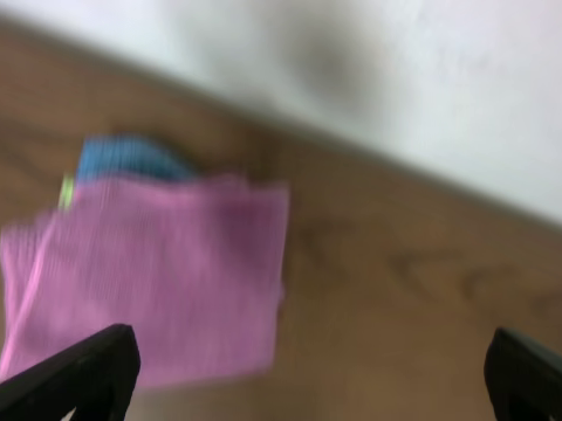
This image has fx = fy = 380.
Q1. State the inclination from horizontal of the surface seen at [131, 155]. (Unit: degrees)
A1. 11

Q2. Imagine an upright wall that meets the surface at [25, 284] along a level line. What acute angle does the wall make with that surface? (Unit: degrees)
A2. 64

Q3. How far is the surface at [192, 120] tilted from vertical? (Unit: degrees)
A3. 90

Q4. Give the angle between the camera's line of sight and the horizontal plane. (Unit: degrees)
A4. 72

